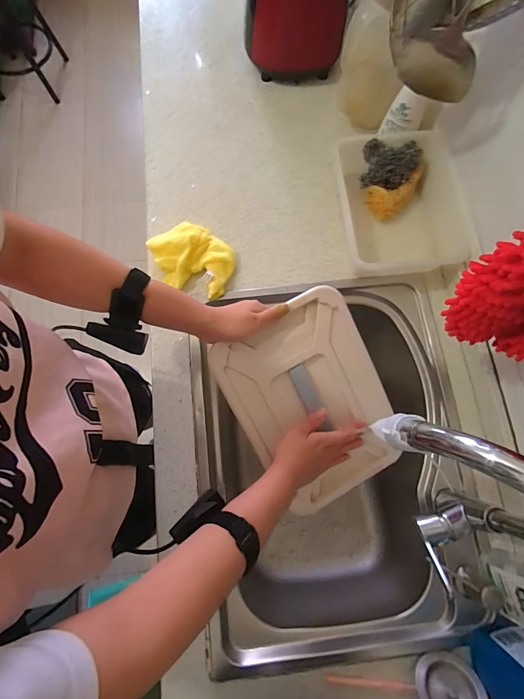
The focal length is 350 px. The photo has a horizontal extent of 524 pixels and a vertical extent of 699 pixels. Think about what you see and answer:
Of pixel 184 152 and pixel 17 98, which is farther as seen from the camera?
pixel 17 98

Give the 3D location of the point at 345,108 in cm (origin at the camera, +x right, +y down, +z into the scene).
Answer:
(16.4, -47.1, 69.0)

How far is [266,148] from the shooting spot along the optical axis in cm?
70.2

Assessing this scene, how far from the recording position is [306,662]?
47.8 cm

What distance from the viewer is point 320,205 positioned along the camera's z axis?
0.666 m

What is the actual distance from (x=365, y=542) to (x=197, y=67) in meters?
1.048

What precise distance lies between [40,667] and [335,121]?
84.6 cm

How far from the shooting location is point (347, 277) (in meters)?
0.628

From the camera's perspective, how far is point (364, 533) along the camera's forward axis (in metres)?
0.675

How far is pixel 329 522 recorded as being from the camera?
69.1cm

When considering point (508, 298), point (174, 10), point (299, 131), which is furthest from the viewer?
point (174, 10)

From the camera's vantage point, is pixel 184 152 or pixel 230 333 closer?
pixel 230 333

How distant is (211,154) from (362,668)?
89.8cm

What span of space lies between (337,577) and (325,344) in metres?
0.448

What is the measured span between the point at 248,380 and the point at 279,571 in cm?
41.3

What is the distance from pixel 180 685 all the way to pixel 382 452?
428mm

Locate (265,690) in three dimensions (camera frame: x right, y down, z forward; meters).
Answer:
(0.005, 0.467, 0.467)

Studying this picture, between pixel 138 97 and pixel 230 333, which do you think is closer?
pixel 230 333

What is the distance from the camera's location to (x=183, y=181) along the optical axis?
0.686m

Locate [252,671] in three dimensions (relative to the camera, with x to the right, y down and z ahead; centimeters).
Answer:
(-1.3, 44.6, 47.2)

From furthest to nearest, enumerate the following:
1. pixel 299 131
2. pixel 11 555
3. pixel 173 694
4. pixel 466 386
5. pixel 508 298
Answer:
pixel 299 131 → pixel 466 386 → pixel 173 694 → pixel 508 298 → pixel 11 555

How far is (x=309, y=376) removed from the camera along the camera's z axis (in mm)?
512

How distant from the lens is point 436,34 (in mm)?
403
